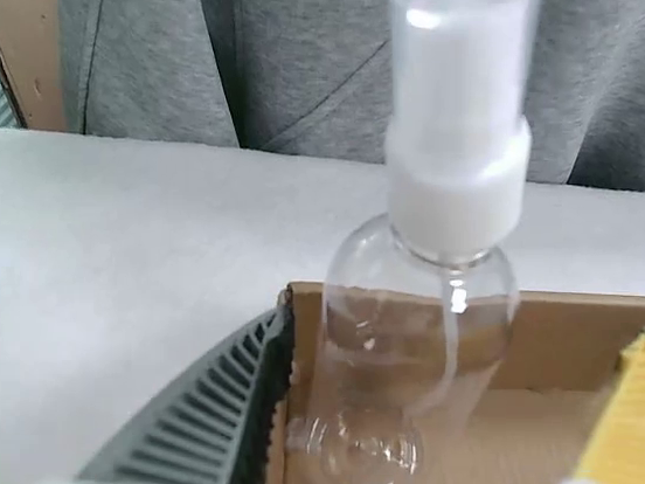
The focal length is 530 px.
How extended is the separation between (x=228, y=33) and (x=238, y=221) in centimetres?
8.4

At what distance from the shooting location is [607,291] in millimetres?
229

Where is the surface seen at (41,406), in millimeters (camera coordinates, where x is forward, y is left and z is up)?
(176, 91, -53)

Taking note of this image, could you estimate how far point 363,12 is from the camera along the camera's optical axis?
0.21 metres

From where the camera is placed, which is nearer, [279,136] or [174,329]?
[174,329]

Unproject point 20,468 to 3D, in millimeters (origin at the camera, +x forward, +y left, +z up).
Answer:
(162, 90, -67)

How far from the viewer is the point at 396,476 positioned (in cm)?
16.1

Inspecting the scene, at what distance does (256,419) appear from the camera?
9.5 cm

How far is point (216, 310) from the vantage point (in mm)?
206

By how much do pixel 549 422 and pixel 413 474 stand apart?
2.02 inches

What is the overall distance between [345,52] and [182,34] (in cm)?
6.9

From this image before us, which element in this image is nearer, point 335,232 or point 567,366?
point 567,366

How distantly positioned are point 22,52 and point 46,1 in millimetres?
79

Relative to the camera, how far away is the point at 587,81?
220 millimetres

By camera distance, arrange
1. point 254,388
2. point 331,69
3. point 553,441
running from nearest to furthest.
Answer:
point 254,388, point 553,441, point 331,69

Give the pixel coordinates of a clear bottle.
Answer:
(421, 312)

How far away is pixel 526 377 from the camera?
17.7 centimetres

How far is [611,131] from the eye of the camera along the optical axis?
25.7 cm
